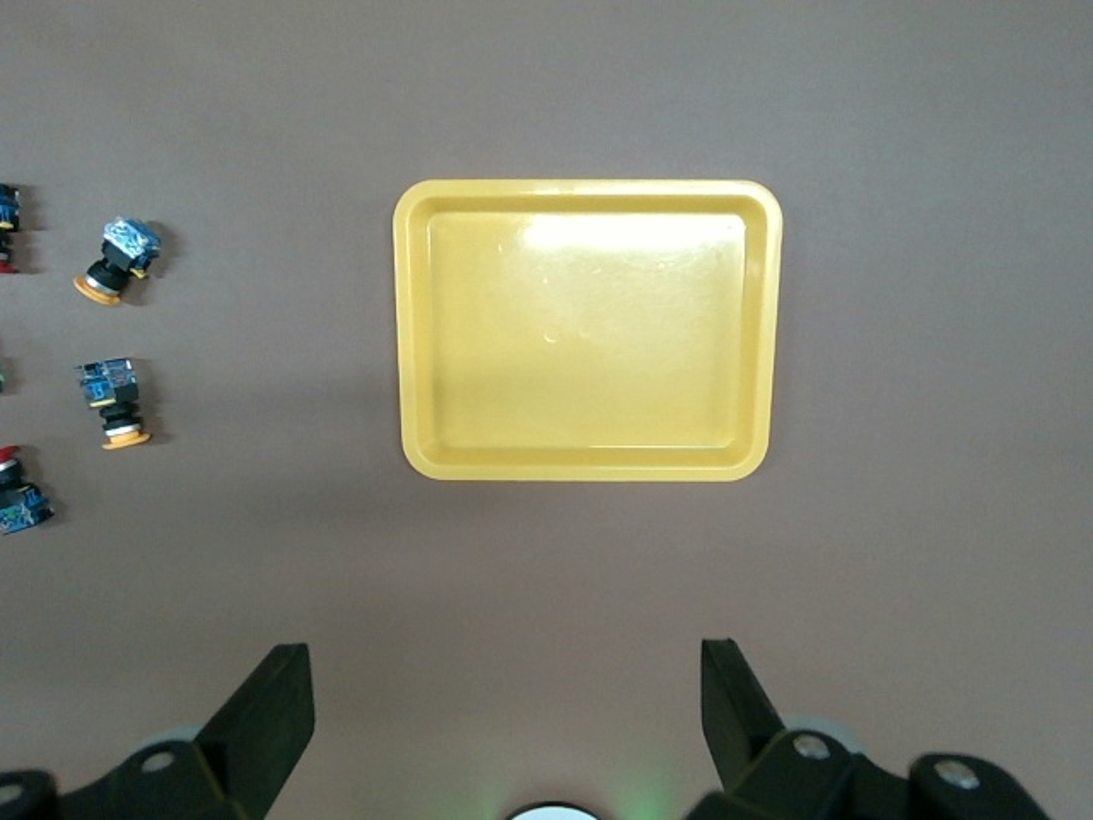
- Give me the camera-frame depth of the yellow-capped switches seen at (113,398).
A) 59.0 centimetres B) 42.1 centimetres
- A)
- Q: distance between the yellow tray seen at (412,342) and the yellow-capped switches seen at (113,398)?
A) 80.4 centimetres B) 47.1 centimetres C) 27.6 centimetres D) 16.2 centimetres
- C)
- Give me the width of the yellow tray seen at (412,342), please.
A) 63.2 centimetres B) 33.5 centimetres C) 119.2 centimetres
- B)
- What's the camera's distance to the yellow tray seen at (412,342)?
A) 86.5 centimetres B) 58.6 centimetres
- B)
